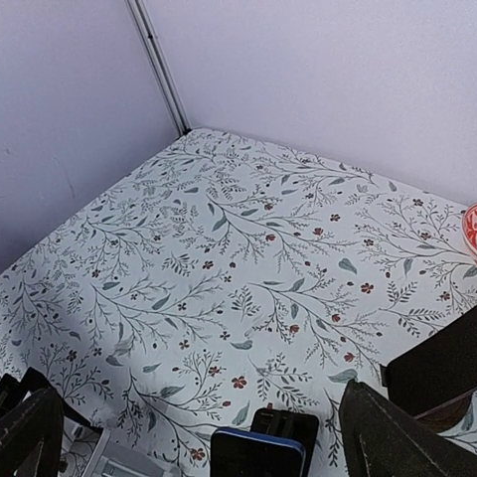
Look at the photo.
Should you shift left or right to be lined up with the phone stand at 295,426?

right

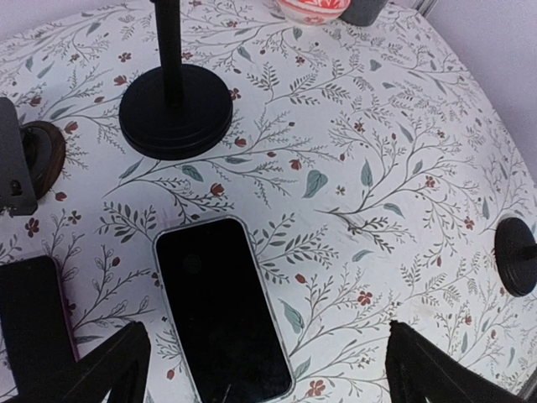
Should you shift left or right to be lined up with the dark phone at 228,336?

left

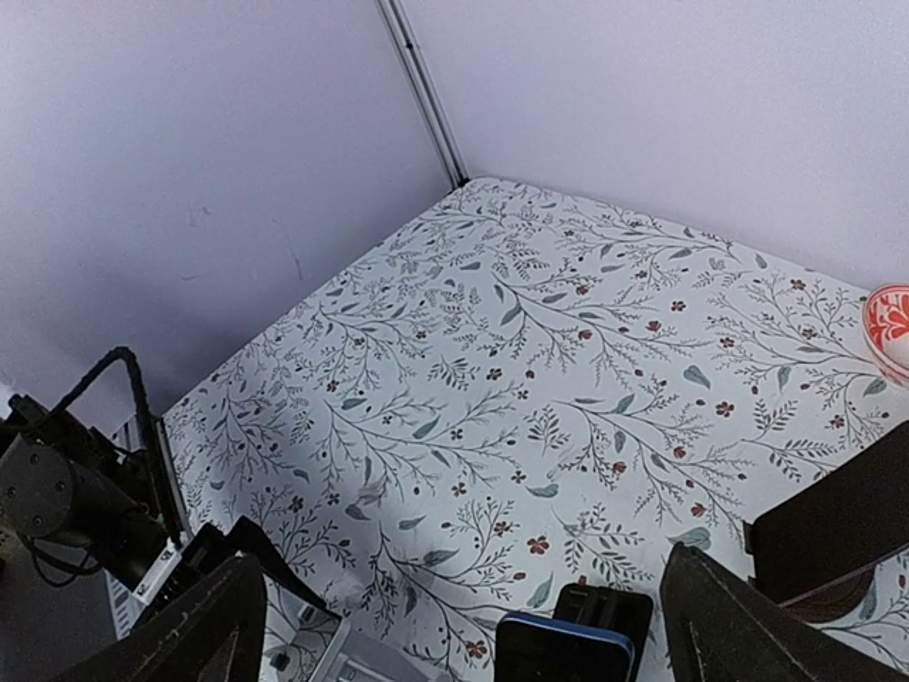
Should you shift left or right to be lined up with the phone stand at 619,611?

right

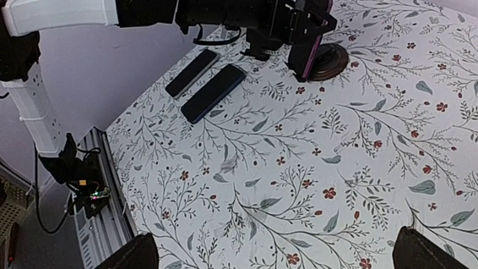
Should you shift left or right to be lined up with the dark phone at 302,53?

right

